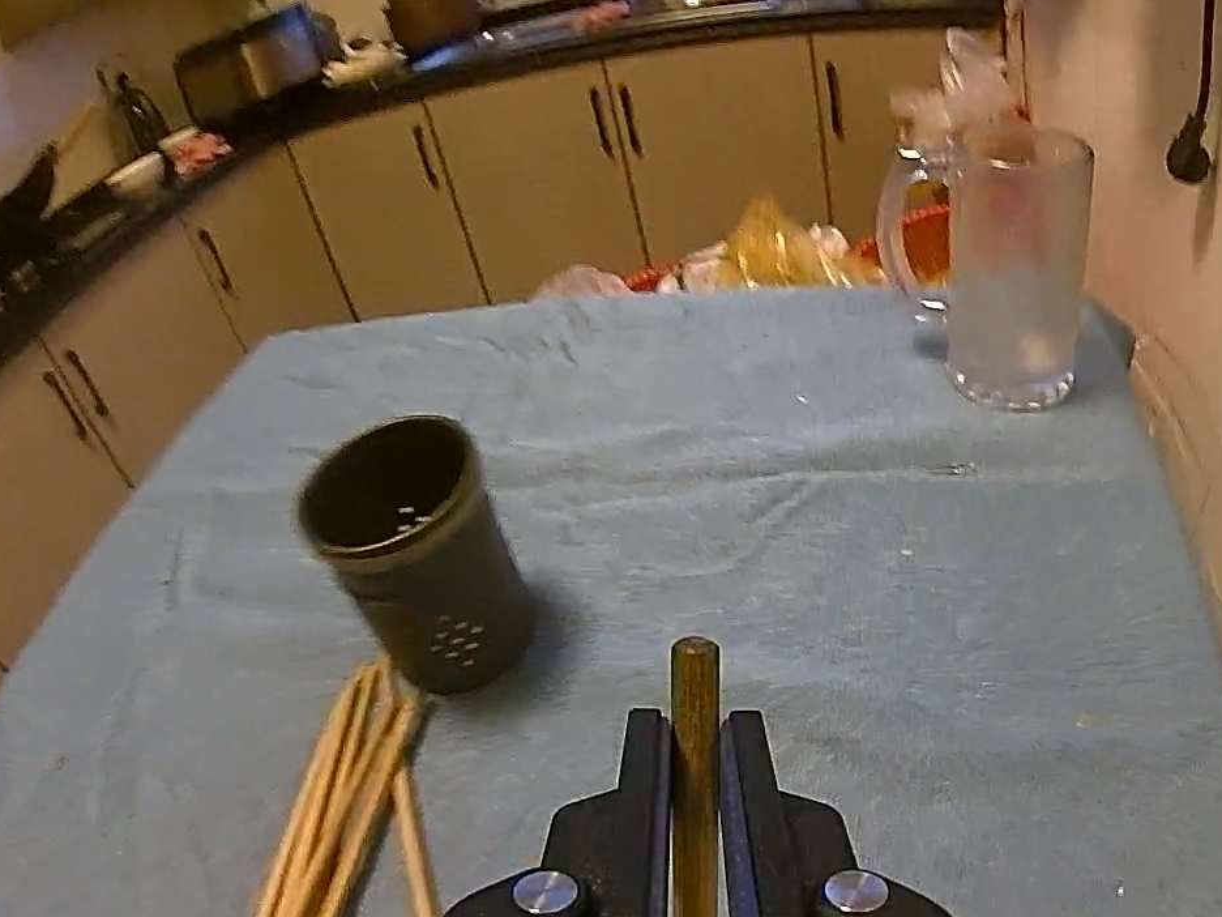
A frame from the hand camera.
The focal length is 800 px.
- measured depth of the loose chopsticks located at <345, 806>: 0.304 metres
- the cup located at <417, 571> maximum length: 0.124 metres
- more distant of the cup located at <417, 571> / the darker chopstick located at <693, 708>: the cup
